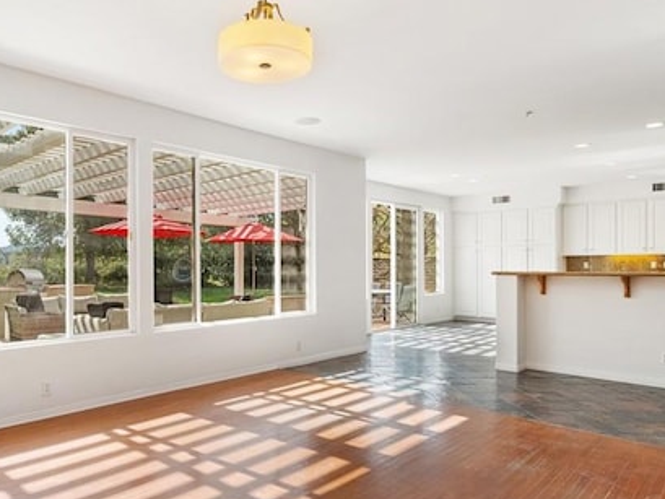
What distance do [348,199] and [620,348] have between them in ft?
12.8

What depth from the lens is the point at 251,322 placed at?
247 inches

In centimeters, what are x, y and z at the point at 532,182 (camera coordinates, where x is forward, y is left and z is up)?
(1092, -389, 130)

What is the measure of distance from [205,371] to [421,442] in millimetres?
2698

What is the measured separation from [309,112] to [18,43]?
9.51ft

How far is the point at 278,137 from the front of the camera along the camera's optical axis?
6.74 meters

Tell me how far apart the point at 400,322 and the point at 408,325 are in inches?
6.9

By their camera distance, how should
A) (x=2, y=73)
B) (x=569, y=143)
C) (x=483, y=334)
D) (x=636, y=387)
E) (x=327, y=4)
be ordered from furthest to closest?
(x=483, y=334) > (x=569, y=143) > (x=636, y=387) > (x=2, y=73) > (x=327, y=4)

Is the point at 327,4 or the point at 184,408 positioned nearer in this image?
the point at 327,4

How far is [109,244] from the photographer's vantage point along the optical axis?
4910 millimetres

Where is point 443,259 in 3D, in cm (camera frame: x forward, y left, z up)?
(1224, -246, -24)

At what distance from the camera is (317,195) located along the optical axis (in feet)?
24.1

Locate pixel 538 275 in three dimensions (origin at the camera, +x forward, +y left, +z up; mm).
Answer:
(6680, -2474, -332)

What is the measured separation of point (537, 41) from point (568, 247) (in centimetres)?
787

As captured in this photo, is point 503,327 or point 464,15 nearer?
point 464,15

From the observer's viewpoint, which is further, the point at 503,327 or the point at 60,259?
the point at 503,327

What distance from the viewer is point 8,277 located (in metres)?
4.20

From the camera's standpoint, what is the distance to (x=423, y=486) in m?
3.18

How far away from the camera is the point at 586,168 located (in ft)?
30.4

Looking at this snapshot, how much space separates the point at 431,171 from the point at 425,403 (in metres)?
5.12

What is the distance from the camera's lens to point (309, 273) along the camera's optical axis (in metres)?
7.24

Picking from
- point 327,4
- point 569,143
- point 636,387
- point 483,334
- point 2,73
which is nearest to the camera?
point 327,4

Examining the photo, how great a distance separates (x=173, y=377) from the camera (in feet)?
17.4
